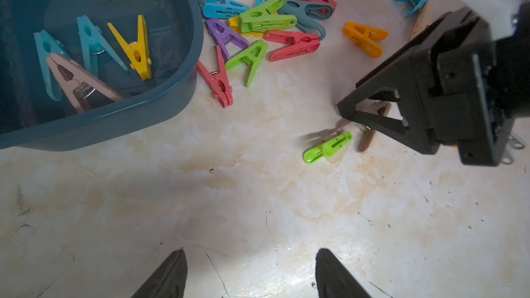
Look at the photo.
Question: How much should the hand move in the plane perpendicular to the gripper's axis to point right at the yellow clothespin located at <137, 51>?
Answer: 3.7in to the left / 3.2in up.

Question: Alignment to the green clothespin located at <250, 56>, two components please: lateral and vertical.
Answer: 0.1in to the right / 3.0in up.

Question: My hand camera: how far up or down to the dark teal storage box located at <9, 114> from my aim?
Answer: 1.8in up.

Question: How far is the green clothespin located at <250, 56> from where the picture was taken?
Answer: 7.5in.

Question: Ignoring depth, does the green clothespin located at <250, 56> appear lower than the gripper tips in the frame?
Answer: No.

